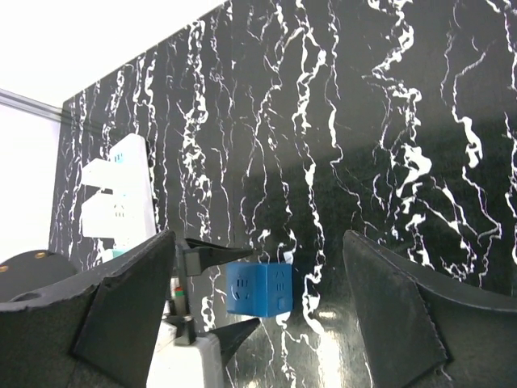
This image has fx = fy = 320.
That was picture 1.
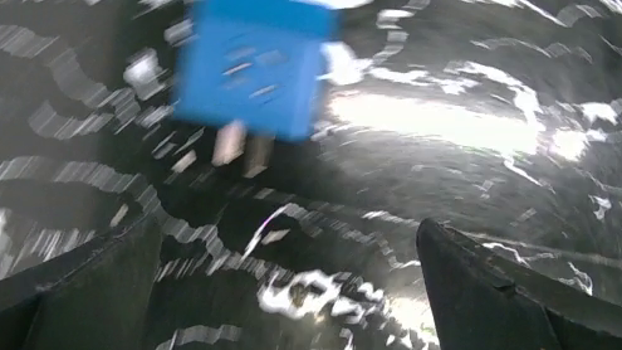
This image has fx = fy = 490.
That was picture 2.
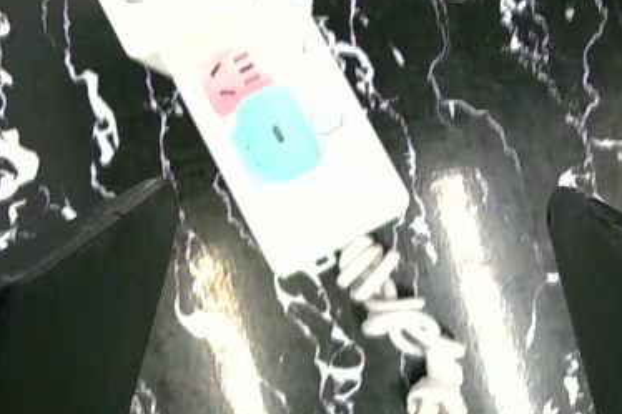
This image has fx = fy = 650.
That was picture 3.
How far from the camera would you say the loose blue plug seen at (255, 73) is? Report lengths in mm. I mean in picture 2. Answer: That's 209 millimetres.
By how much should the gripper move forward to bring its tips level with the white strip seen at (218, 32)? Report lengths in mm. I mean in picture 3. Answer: Roughly 139 millimetres.
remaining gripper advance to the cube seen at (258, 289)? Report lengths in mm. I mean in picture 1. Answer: 69 millimetres along the approach axis.
